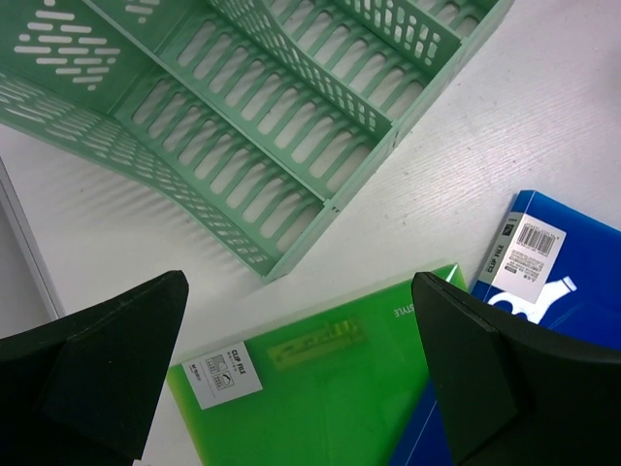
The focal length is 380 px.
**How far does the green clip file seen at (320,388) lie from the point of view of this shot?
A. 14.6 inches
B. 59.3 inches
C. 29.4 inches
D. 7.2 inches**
A

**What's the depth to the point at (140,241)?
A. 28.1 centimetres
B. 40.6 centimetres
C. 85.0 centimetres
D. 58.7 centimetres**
B

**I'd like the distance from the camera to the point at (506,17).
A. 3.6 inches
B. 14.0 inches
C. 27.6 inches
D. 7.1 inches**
B

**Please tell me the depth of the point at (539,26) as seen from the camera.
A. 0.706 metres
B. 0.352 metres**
B

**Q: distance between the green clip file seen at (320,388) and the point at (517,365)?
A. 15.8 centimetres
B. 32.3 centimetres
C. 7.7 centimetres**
B

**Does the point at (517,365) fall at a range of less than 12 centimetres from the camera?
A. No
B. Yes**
B

